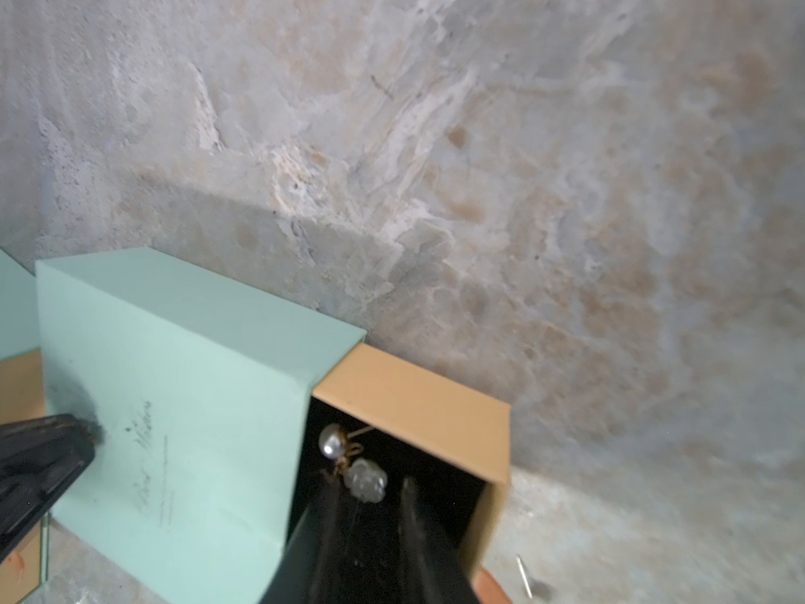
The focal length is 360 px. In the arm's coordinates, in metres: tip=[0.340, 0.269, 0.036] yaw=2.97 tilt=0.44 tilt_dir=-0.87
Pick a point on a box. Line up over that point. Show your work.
Box: at (172, 383)
Spot straight below the gripper: (376, 498)
Gap right in the image ≈ -0.052 m
Gap up in the image ≈ 0.027 m
Image right, in the arm's axes = (cos(yaw), sin(yaw)) = (cos(2.97), sin(2.97)) = (-0.985, 0.171)
Image up, in the arm's axes = (-sin(yaw), cos(yaw)) = (-0.171, -0.985)
Move = gap right · image right + gap up · image up = -0.052 · (-0.985, 0.171) + 0.027 · (-0.171, -0.985) = (0.047, -0.035) m
Goal = tip + move = (0.340, 0.269) + (0.047, -0.035) = (0.387, 0.234) m
Length of the move = √(0.047² + (-0.035)²) = 0.059 m
Lined up already (within 0.02 m)? 0.059 ≥ 0.02, so no
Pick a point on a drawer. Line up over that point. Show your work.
Drawer: at (416, 400)
Spot straight below the gripper: (376, 498)
Gap right in the image ≈ 0.010 m
Gap up in the image ≈ 0.027 m
Image right, in the arm's axes = (cos(yaw), sin(yaw)) = (cos(2.97), sin(2.97)) = (-0.985, 0.171)
Image up, in the arm's axes = (-sin(yaw), cos(yaw)) = (-0.171, -0.985)
Move = gap right · image right + gap up · image up = 0.010 · (-0.985, 0.171) + 0.027 · (-0.171, -0.985) = (-0.014, -0.025) m
Goal = tip + move = (0.340, 0.269) + (-0.014, -0.025) = (0.326, 0.244) m
Length of the move = √((-0.014)² + (-0.025)²) = 0.029 m
Lined up already (within 0.02 m)? 0.029 ≥ 0.02, so no
